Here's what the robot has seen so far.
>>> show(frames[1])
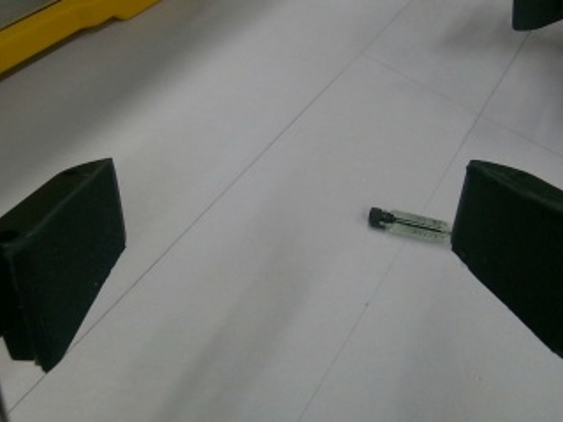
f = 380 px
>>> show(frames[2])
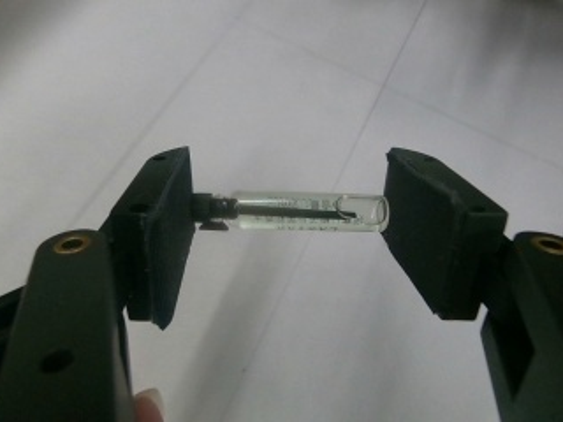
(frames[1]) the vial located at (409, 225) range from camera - 204 millimeters.
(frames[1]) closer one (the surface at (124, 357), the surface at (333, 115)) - The surface at (124, 357).
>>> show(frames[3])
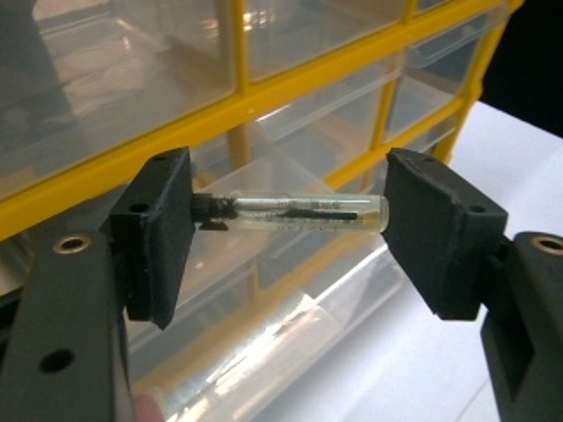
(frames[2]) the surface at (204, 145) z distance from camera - 184 millimeters.
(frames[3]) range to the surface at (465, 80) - 342 millimeters.
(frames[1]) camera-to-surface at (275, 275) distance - 186 millimeters.
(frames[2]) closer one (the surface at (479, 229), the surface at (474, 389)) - The surface at (479, 229).
